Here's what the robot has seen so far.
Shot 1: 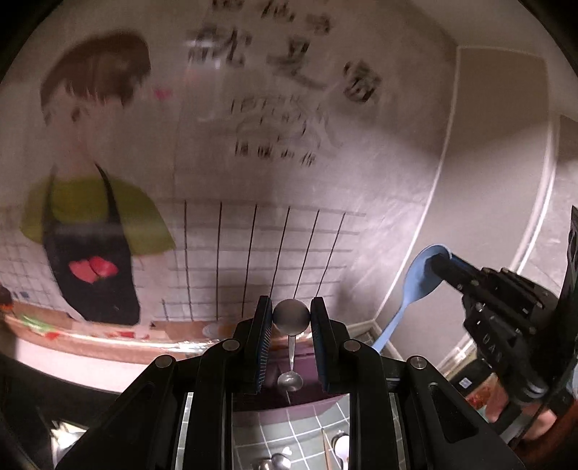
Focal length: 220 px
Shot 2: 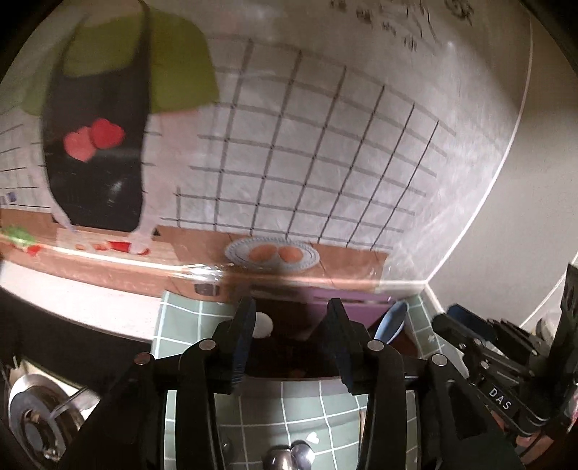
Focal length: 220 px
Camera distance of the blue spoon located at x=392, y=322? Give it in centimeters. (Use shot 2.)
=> Close to 22.2 centimeters.
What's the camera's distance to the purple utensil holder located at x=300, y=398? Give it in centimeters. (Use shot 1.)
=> I'd say 24.9 centimeters.
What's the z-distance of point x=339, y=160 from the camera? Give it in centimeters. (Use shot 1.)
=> Close to 25.6 centimeters.
